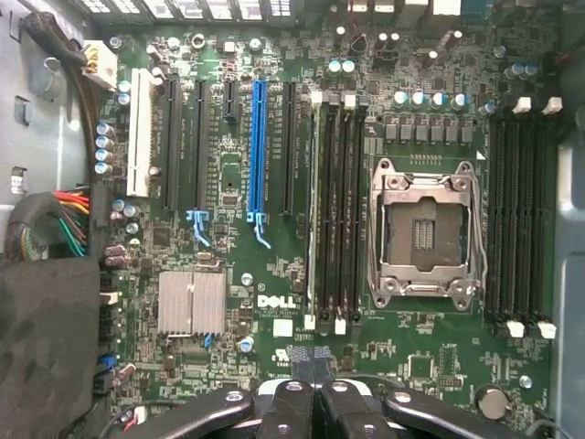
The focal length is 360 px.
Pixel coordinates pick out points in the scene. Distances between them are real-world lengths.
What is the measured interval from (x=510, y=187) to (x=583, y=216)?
45 millimetres

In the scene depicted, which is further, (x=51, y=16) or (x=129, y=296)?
(x=129, y=296)

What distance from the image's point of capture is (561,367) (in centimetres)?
23.9

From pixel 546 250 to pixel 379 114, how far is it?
149 millimetres

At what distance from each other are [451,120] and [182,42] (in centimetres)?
19.7

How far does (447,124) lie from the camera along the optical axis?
24.9 cm

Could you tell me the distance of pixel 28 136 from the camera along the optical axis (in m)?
0.201

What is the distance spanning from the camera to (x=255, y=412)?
86mm

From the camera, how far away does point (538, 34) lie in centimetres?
24.9

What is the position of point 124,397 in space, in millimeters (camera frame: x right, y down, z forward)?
(-118, 123, 253)

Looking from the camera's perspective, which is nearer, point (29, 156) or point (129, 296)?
point (29, 156)

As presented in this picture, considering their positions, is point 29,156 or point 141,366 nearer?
point 29,156

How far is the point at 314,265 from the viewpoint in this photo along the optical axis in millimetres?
225

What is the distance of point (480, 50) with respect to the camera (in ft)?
0.819

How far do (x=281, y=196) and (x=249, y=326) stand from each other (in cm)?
9.3

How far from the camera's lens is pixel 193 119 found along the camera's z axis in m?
0.251

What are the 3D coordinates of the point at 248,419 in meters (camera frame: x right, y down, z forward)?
(-0.010, 0.045, 0.083)
